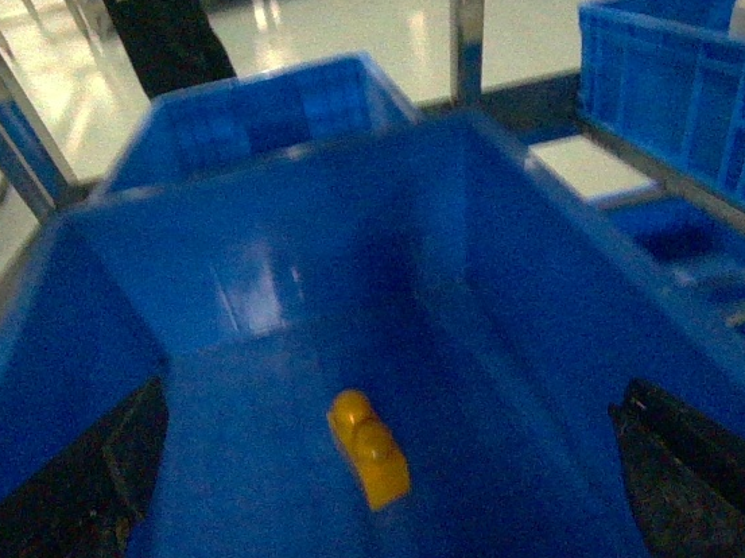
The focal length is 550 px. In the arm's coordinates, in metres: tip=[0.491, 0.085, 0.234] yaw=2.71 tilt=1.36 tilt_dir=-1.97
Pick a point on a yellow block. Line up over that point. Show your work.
Yellow block: pixel (368, 444)
Going straight down, the gripper lands: below the image
Error right in the image ~ -0.030 m
Error up in the image ~ 0.125 m
Image right, in the arm's axes = (cos(yaw), sin(yaw)) = (cos(2.71), sin(2.71)) = (-0.908, 0.418)
Image up, in the arm's axes = (-sin(yaw), cos(yaw)) = (-0.418, -0.908)
Move = error right * image right + error up * image up = -0.030 * (-0.908, 0.418) + 0.125 * (-0.418, -0.908) = (-0.025, -0.126) m
Target = tip + move = (0.491, 0.085) + (-0.025, -0.126) = (0.466, -0.041) m
Distance to move = sqrt((-0.025)**2 + (-0.126)**2) = 0.128 m
Lined up before moving (within 0.02 m)? 0.128 >= 0.02, so no
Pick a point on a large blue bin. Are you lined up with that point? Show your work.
Large blue bin: pixel (451, 286)
Going straight down, the gripper lands: below the image
Error right in the image ~ 0.052 m
Error up in the image ~ 0.321 m
Image right, in the arm's axes = (cos(yaw), sin(yaw)) = (cos(2.71), sin(2.71)) = (-0.908, 0.418)
Image up, in the arm's axes = (-sin(yaw), cos(yaw)) = (-0.418, -0.908)
Move = error right * image right + error up * image up = 0.052 * (-0.908, 0.418) + 0.321 * (-0.418, -0.908) = (-0.181, -0.270) m
Target = tip + move = (0.491, 0.085) + (-0.181, -0.270) = (0.310, -0.185) m
Distance to move = sqrt((-0.181)**2 + (-0.270)**2) = 0.325 m
Lined up (within 0.02 m)? 0.325 >= 0.02, so no
